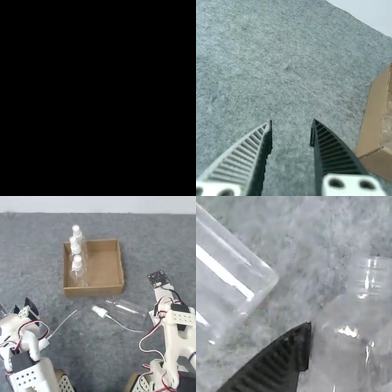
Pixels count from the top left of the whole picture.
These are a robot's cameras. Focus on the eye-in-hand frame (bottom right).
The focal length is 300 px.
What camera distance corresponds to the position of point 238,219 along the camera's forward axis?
0.143 m

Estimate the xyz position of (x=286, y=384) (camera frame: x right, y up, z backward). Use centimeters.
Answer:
(-0.2, -3.1, -10.5)

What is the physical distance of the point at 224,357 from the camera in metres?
0.156

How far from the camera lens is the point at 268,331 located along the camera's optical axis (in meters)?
0.153

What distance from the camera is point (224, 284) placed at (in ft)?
0.476

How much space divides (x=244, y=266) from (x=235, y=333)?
33 millimetres

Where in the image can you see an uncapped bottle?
[365,347]

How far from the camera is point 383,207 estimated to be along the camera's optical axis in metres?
0.139

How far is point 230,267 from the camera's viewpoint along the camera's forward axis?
0.144 m

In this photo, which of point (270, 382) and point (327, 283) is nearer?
point (270, 382)

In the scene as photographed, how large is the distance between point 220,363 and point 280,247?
0.065 meters

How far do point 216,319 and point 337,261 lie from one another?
0.209 ft

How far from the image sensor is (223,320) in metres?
0.150

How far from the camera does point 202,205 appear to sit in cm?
14.2

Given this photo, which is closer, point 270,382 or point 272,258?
point 270,382

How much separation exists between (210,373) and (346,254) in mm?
89

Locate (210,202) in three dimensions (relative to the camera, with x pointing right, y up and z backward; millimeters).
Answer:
(-37, 42, -142)
